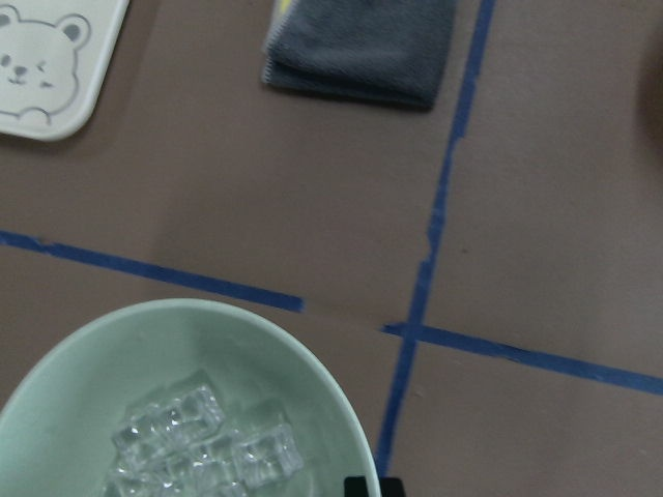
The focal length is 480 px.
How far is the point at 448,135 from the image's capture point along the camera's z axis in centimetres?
30.9

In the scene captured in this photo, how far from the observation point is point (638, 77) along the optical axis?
0.302 meters

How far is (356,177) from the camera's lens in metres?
0.312

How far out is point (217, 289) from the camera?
1.016ft

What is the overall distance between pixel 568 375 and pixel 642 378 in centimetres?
4.2

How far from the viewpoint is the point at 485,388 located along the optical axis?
28.5cm

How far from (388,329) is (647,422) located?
15.6 cm

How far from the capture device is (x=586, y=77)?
306mm

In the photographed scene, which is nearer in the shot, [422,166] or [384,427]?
[384,427]

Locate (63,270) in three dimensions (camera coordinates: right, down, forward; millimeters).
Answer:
(-181, 16, 323)

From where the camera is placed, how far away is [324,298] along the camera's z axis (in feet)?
0.991

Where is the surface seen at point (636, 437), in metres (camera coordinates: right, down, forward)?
(0.174, 0.109, 0.273)

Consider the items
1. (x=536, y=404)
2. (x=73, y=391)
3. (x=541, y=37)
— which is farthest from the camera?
(x=541, y=37)

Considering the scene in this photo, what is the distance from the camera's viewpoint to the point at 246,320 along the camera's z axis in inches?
7.48

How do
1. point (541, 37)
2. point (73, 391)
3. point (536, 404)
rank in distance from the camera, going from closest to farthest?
point (73, 391) → point (536, 404) → point (541, 37)

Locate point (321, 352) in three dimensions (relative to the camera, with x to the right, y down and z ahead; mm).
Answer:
(-7, 66, 297)

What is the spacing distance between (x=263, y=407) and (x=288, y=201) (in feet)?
0.480

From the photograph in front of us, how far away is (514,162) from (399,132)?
7.5 cm

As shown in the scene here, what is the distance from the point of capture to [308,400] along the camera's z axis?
19.8cm

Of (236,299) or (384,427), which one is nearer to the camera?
(384,427)

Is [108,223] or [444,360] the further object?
[108,223]

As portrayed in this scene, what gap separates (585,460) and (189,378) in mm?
227

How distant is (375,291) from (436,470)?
11.1 cm
